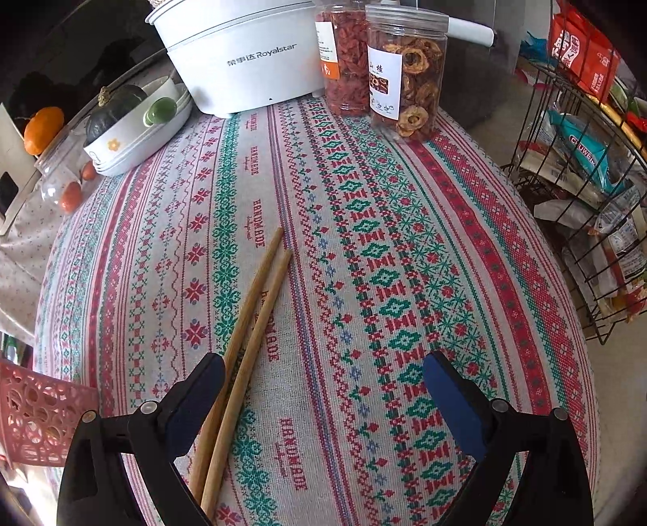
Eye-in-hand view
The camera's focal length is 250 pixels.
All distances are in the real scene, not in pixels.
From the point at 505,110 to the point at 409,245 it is 109 cm.
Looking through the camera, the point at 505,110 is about 63 cm away.
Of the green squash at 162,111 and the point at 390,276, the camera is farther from the green squash at 162,111.
